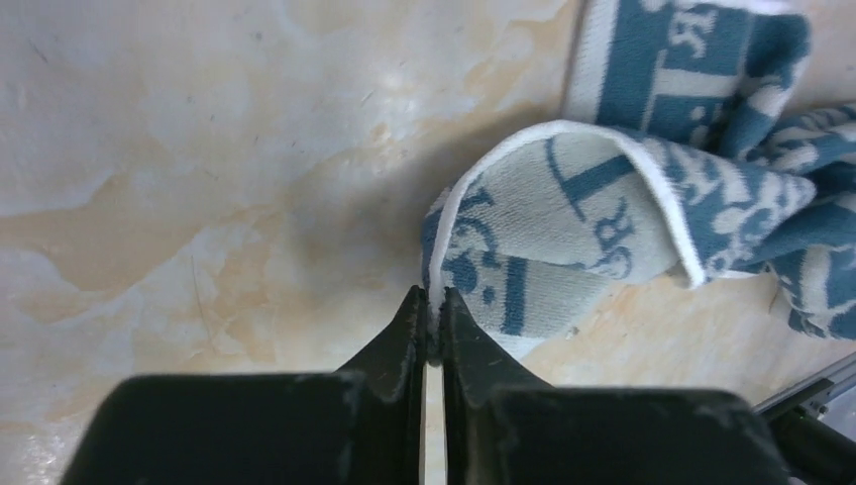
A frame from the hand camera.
The cloth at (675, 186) sits 0.102 metres from the gripper's fingertips.
